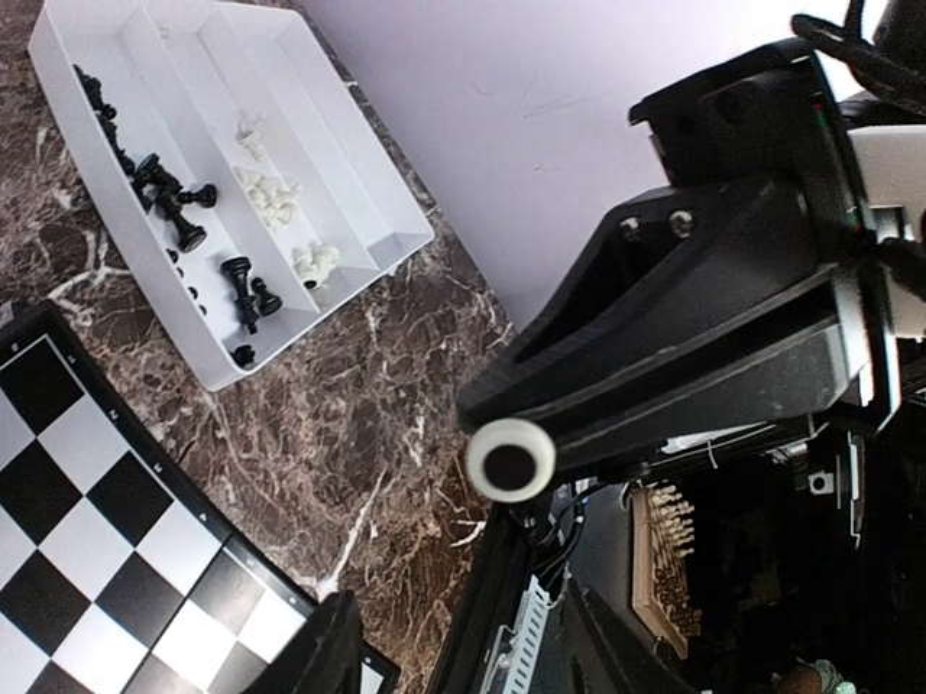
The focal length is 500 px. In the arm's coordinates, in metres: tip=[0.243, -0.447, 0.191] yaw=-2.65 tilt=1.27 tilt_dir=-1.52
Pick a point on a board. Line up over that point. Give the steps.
Board: pixel (136, 593)
Spot straight below the gripper: (163, 607)
Gap right in the picture: about -0.014 m
Gap up in the picture: about 0.003 m
Picture right, in the arm's axes = (cos(yaw), sin(yaw)) = (cos(-2.65), sin(-2.65)) = (-0.882, -0.472)
Picture up, in the arm's axes = (-sin(yaw), cos(yaw)) = (0.472, -0.882)
Move = gap right * picture right + gap up * picture up = -0.014 * (-0.882, -0.472) + 0.003 * (0.472, -0.882) = (0.014, 0.004) m
Goal = tip + move = (0.243, -0.447) + (0.014, 0.004) = (0.257, -0.443) m
Length of the move = sqrt(0.014^2 + 0.004^2) = 0.015 m
Already lined up (within 0.02 m)? 0.015 < 0.02, so yes
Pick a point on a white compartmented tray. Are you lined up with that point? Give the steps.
White compartmented tray: pixel (223, 68)
Spot straight below the gripper: (163, 607)
Gap right in the picture: about -0.089 m (measured in the arm's xy plane; from this camera angle, the point appears right of the landing spot)
Gap up in the picture: about 0.361 m
Picture right, in the arm's axes = (cos(yaw), sin(yaw)) = (cos(-2.65), sin(-2.65)) = (-0.882, -0.472)
Picture up, in the arm's axes = (-sin(yaw), cos(yaw)) = (0.472, -0.882)
Move = gap right * picture right + gap up * picture up = -0.089 * (-0.882, -0.472) + 0.361 * (0.472, -0.882) = (0.249, -0.276) m
Goal = tip + move = (0.243, -0.447) + (0.249, -0.276) = (0.492, -0.723) m
Length of the move = sqrt(0.249^2 + (-0.276)^2) = 0.372 m
Lined up (within 0.02 m)? 0.372 >= 0.02, so no
